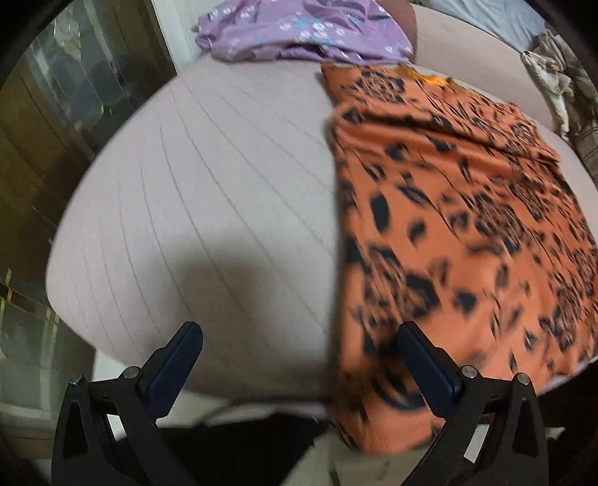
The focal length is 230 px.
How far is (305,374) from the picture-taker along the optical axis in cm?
12.7

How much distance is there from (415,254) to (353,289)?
0.174 ft

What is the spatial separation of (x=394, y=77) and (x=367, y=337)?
0.33 metres

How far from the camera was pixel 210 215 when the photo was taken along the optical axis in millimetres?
180

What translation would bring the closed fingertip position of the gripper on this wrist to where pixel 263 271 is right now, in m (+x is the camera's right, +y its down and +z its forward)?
(-0.023, -0.025, 0.025)

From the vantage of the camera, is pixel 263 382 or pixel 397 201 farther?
pixel 397 201

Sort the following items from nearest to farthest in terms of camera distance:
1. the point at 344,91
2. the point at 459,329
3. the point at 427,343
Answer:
the point at 427,343, the point at 459,329, the point at 344,91

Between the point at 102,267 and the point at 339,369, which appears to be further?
the point at 102,267

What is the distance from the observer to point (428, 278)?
0.13m

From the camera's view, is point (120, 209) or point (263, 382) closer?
point (263, 382)

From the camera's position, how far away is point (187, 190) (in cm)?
19.6

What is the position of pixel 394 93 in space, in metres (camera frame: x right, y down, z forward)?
(0.121, -0.205, 0.216)

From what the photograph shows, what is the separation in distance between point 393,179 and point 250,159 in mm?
134

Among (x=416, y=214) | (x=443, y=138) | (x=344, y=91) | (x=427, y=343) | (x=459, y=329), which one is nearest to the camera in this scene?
(x=427, y=343)

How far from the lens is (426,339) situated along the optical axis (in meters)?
0.09

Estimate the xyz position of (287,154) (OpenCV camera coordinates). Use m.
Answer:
(-0.010, -0.098, 0.205)

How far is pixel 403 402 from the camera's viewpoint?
0.10 metres

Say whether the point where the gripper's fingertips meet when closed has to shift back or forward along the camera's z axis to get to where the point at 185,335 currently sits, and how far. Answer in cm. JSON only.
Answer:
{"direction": "back", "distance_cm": 4.0}

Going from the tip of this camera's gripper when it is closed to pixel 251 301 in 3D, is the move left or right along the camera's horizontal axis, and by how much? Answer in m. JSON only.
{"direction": "left", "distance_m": 0.030}

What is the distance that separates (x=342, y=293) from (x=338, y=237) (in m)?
0.04

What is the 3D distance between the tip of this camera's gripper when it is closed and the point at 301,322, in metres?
0.01

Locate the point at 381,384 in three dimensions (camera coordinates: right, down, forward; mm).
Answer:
(47, 72, 109)

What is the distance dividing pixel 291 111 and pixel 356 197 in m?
0.17

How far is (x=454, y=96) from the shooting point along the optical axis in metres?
0.22

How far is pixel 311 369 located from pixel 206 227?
0.13 metres

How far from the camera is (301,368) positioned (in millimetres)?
129

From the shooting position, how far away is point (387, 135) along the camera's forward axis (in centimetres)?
18.6
